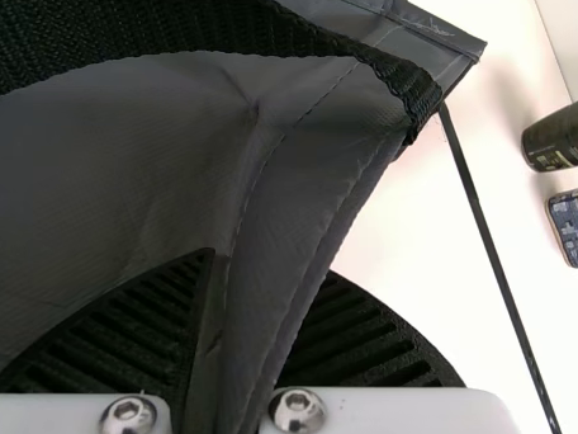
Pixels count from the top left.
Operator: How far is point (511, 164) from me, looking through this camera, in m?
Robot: I'd estimate 0.593 meters.
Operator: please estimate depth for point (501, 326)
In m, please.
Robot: It's roughly 0.513 meters from the lens.
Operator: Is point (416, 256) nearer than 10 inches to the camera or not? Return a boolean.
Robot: False
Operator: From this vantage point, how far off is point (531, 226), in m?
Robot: It's roughly 0.586 meters from the lens.
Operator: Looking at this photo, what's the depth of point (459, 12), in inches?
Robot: Approximately 24.1 inches.
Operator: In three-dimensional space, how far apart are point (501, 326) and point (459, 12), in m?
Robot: 0.378 meters or so.
